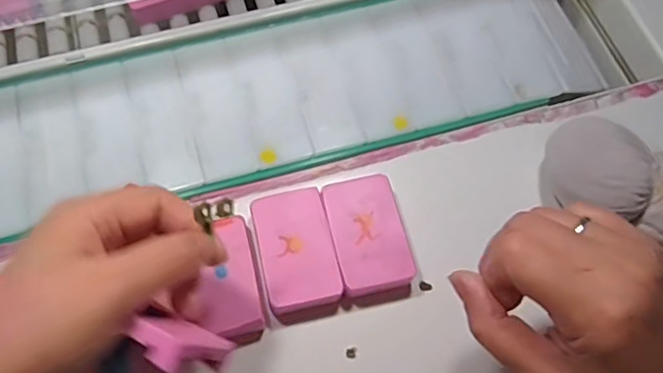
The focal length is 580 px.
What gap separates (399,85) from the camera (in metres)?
0.418

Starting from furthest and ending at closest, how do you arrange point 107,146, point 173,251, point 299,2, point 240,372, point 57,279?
point 299,2, point 107,146, point 240,372, point 173,251, point 57,279

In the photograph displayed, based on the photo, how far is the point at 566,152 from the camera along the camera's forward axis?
363 mm

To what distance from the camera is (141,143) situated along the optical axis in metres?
0.388

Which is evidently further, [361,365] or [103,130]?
[103,130]

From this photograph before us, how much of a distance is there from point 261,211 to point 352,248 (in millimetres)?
62

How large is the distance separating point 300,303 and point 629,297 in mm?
174

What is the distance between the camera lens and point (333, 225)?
0.361m

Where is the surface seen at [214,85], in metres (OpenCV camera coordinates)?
(-0.085, -0.073, 0.409)

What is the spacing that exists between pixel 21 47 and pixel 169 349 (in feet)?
1.039

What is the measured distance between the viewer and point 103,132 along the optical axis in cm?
38.9

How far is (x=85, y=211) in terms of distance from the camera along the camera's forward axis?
0.794 ft

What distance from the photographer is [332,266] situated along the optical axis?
352mm

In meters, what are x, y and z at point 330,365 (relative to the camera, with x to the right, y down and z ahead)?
(-0.001, 0.106, 0.349)

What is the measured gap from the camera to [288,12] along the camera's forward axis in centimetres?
44.5

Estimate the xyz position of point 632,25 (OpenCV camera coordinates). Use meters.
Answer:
(0.242, -0.131, 0.470)

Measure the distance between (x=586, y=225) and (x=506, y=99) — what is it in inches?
6.73

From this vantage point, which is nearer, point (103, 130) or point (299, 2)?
point (103, 130)

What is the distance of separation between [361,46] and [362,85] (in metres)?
0.034

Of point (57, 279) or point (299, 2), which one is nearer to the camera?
point (57, 279)

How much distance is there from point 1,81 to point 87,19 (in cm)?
8.0

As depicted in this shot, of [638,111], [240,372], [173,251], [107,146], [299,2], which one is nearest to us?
[173,251]

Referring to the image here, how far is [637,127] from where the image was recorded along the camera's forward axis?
84.9cm
